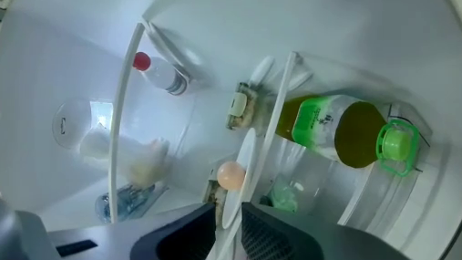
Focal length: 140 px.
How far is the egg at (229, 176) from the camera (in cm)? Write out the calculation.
Actual size ~ 4.3 cm
Opposite edges: (225, 190), (235, 162)
Size in the image = sqrt((235 - 225)**2 + (190 - 162)**2) = 30 px
Distance from the camera = focal length * actual size / size in the image = 140 * 4.3 / 30 = 20.1 cm
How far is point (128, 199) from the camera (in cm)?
26.5
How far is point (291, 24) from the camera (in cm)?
9.8
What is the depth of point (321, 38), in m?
0.099
